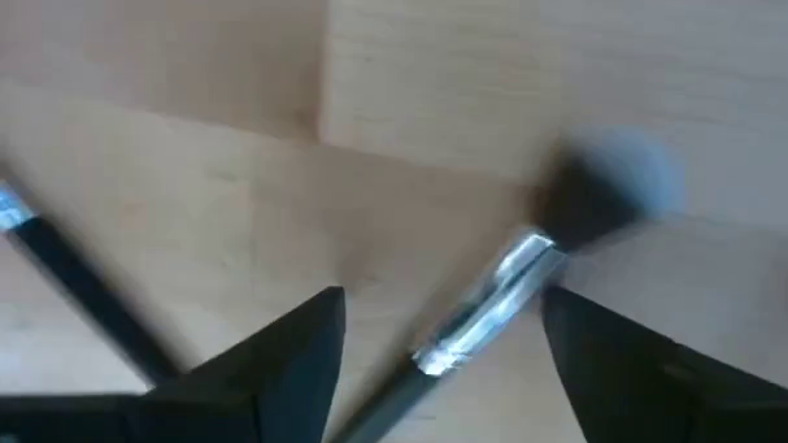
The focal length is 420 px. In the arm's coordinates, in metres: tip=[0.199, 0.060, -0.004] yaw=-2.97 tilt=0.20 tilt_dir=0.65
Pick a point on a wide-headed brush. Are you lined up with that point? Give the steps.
Wide-headed brush: pixel (500, 305)
Spot straight below the gripper: (455, 302)
Error right in the picture: about 0.011 m
Error up in the picture: about 0.001 m
Picture right, in the arm's axes = (cos(yaw), sin(yaw)) = (cos(-2.97), sin(-2.97)) = (-0.985, -0.171)
Picture up, in the arm's axes = (-sin(yaw), cos(yaw)) = (0.171, -0.985)
Move = error right * picture right + error up * picture up = 0.011 * (-0.985, -0.171) + 0.001 * (0.171, -0.985) = (-0.011, -0.003) m
Goal = tip + move = (0.199, 0.060) + (-0.011, -0.003) = (0.188, 0.057) m
Distance to move = sqrt((-0.011)^2 + (-0.003)^2) = 0.011 m
Lined up (within 0.02 m)? 0.011 < 0.02, so yes
